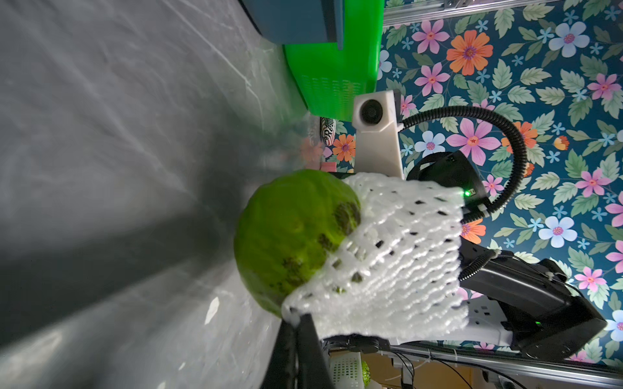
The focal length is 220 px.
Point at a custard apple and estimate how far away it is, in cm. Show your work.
Position in the image: (290, 236)
Edge pixels: (244, 283), (334, 175)
Apparent size = sqrt((334 - 244)^2 + (283 - 175)^2) = 141 px
Actual size: about 6.5 cm
Depth = focal length * actual size / apparent size = 220 * 6.5 / 141 = 10.1 cm
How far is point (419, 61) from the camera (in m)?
0.708
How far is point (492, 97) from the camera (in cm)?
66.9
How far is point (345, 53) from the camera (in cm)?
21.7
